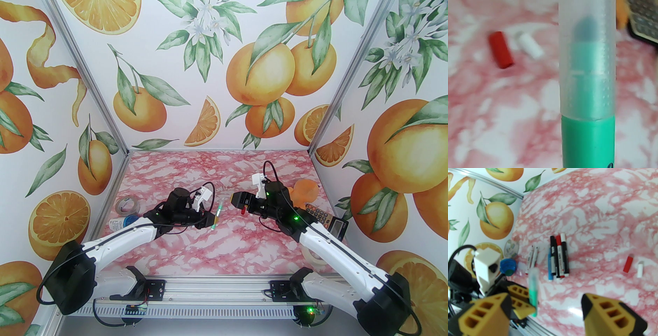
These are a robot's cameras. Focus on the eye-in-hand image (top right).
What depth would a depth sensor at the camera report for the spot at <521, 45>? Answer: 29.0 centimetres.
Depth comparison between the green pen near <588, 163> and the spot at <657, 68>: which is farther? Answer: The spot at <657, 68>.
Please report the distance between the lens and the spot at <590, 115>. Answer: 6.5 centimetres.
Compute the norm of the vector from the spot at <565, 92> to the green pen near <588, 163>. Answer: 1.9 centimetres.
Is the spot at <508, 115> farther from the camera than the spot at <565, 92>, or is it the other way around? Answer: The spot at <508, 115>.
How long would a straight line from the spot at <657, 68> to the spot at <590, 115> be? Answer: 42.6 centimetres.
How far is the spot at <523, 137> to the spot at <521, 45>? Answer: 10.1 centimetres.
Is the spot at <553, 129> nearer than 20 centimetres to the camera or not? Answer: No.
